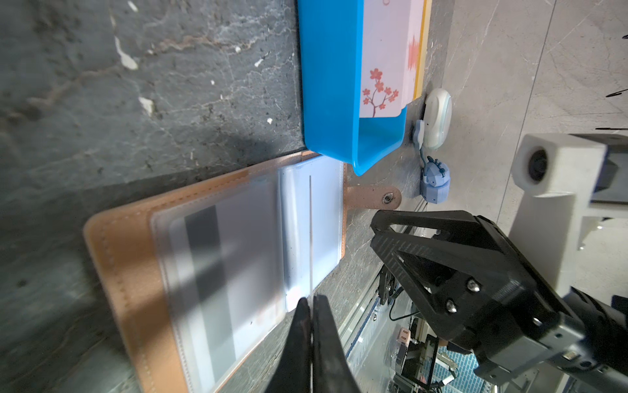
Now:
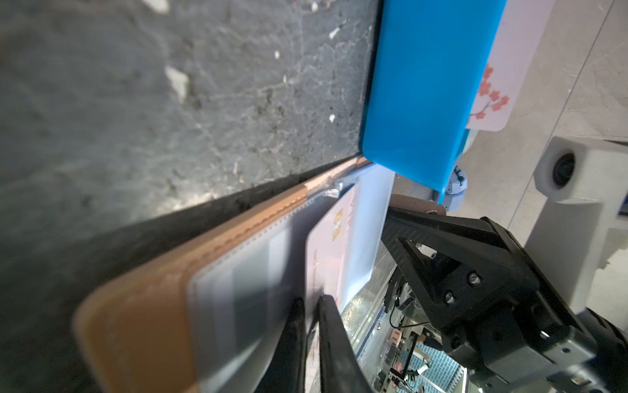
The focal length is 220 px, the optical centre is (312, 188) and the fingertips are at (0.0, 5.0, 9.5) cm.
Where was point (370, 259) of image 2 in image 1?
[335, 238]
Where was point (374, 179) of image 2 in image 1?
[322, 168]
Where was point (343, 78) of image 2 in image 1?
[274, 92]
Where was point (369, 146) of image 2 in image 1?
[310, 141]
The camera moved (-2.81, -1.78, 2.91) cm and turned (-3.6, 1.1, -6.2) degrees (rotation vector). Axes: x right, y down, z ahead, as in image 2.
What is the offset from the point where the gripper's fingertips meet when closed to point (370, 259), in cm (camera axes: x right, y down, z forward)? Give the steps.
In image 1: (335, 238)
Lens distortion: small
Without the rotation = (335, 238) rotated by (3.6, -1.1, 6.2) degrees = (326, 226)
Parallax in x = 326 − 370 = -44 px
Pixels from centre = 326 − 312 = 14 px
Depth = (focal length × move right − pixels from centre × move ahead) ÷ parallax = (220 × (-2.81) − 14 × 2.91) ÷ (-44) = (-618.2 − 40.74) ÷ (-44) = -658.94 ÷ (-44) = 15.0 cm
Right of the camera ≈ 3.9 cm
Down from the camera ≈ 4.6 cm
From the fingertips = (right, down, depth) − fingertips = (3.9, 4.6, 15.0) − (0.0, 5.0, 9.5) = (3.9, -0.4, 5.5) cm
Between the fingers? no
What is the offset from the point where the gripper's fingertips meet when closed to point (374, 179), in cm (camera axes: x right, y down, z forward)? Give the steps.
In image 1: (322, 168)
Lens distortion: small
Without the rotation = (322, 168) rotated by (3.6, -1.1, 6.2) degrees = (321, 155)
Parallax in x = 321 − 374 = -53 px
Pixels from centre = 321 − 312 = 9 px
Depth = (focal length × move right − pixels from centre × move ahead) ÷ parallax = (220 × (-2.81) − 9 × 2.91) ÷ (-53) = (-618.2 − 26.19) ÷ (-53) = -644.39 ÷ (-53) = 12.2 cm
Right of the camera = (x − centre x) × depth ÷ focal length = (374 − 312) × 12.2 ÷ 220 = 3.4 cm
Down from the camera = (y − centre y) × depth ÷ focal length = (179 − 188) × 12.2 ÷ 220 = -0.5 cm
From the fingertips = (right, down, depth) − fingertips = (3.4, -0.5, 12.2) − (0.0, 5.0, 9.5) = (3.4, -5.5, 2.7) cm
Between the fingers? no
